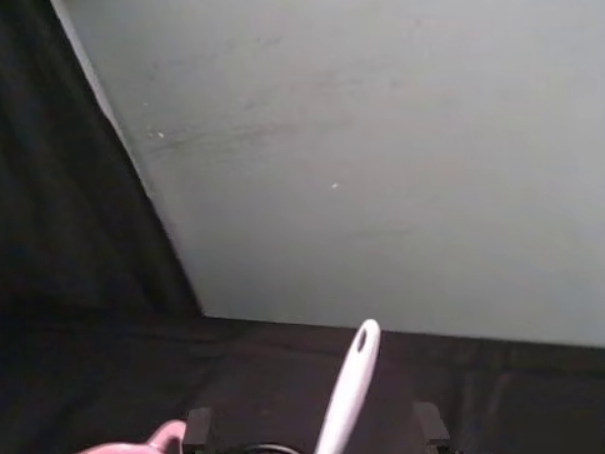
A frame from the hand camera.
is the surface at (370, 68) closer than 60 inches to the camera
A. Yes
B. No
A
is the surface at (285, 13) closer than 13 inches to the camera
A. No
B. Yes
A
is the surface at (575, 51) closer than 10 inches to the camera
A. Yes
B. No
B
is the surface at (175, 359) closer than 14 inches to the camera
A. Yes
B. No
B
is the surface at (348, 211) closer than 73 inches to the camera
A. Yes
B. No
A
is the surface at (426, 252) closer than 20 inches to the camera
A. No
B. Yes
A
